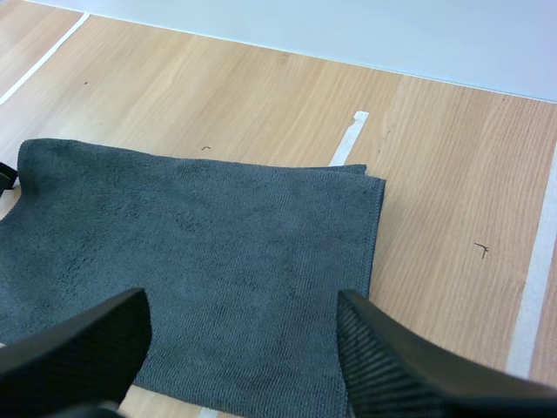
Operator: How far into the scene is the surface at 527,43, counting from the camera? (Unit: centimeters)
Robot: Approximately 29.2 cm.
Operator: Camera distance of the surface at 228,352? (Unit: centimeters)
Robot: Its depth is about 23.6 cm.
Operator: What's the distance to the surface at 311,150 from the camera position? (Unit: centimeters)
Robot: Maybe 31.1 cm.
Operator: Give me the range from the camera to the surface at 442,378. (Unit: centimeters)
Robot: 5.9 cm from the camera.
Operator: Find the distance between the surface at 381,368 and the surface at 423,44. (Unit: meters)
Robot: That's roughly 0.335 m.
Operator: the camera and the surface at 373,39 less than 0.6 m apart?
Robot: Yes.
